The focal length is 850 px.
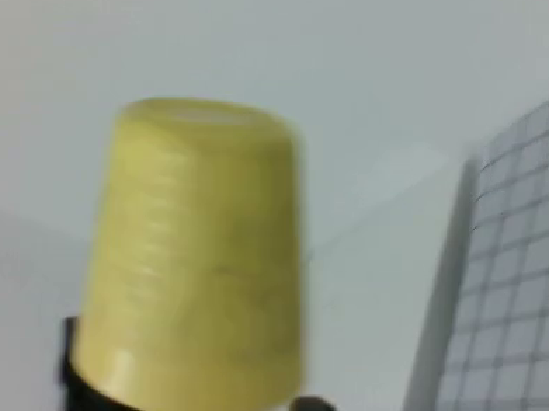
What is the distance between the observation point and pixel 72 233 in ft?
4.50

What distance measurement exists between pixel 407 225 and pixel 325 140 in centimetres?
12.4

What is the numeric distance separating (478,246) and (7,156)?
2.188 feet

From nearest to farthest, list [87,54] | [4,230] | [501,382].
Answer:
[501,382] → [87,54] → [4,230]

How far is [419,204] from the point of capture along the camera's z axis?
89.1 centimetres

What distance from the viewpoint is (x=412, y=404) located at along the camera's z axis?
0.74 m

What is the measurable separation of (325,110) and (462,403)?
31.5 cm

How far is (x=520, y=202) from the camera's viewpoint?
72.2cm

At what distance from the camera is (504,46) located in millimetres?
702

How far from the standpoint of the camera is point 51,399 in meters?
1.39

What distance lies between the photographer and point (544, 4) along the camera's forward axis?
2.154 ft

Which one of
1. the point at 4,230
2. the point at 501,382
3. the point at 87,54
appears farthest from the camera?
the point at 4,230

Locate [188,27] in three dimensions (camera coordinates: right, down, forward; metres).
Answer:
(-0.080, -0.166, 0.792)

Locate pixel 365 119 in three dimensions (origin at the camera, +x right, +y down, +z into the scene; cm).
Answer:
(8.9, -8.4, 83.4)

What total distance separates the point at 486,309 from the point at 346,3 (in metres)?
0.28

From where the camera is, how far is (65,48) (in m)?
0.88

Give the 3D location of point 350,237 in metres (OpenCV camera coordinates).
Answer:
(0.093, 0.040, 1.037)

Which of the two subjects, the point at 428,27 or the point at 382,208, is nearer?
the point at 428,27

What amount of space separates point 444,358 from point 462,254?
10.2 centimetres

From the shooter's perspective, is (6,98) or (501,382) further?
(6,98)

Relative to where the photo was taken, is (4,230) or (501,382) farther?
(4,230)

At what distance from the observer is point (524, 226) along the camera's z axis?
70.0 centimetres

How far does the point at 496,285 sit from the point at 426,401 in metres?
0.12
